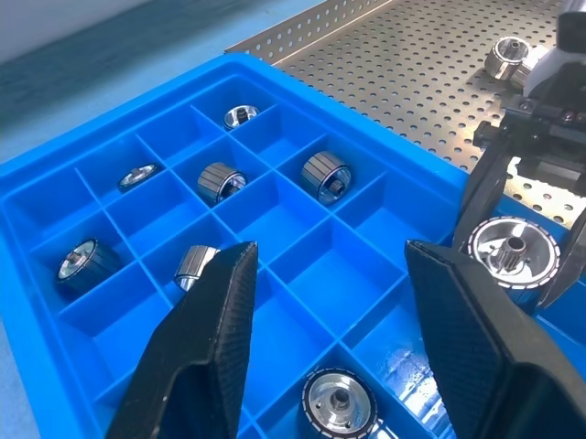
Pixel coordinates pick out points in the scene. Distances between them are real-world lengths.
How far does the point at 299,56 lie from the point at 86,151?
0.256 m

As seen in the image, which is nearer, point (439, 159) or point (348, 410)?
point (348, 410)

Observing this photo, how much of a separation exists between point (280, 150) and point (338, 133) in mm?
66

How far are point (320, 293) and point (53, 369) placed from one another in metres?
0.137

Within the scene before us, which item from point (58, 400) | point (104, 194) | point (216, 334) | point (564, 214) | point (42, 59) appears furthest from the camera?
point (42, 59)

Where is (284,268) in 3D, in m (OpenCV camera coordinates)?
(-0.006, 0.028, 0.210)

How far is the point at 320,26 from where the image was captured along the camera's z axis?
0.420 meters

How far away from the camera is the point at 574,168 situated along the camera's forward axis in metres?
0.161

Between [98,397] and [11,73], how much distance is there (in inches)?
18.50

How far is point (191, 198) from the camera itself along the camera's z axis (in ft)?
0.813

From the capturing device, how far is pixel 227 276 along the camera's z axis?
0.078m

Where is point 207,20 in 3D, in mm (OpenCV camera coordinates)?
(-117, -272, 477)

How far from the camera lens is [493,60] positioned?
1.118 feet

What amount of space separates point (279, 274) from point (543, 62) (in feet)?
0.574

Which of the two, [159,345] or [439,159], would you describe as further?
[439,159]

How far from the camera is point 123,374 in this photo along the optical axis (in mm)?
197

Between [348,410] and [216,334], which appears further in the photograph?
[348,410]

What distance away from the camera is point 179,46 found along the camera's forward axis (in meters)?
0.442

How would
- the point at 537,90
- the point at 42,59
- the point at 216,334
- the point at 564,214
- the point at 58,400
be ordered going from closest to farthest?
1. the point at 216,334
2. the point at 58,400
3. the point at 537,90
4. the point at 564,214
5. the point at 42,59

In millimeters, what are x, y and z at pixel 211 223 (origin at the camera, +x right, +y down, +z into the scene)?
(-53, 2, 229)

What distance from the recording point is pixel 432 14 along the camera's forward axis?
0.437 meters

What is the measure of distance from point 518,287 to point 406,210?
0.101 m

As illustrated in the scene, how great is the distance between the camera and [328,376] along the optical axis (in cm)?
16.7
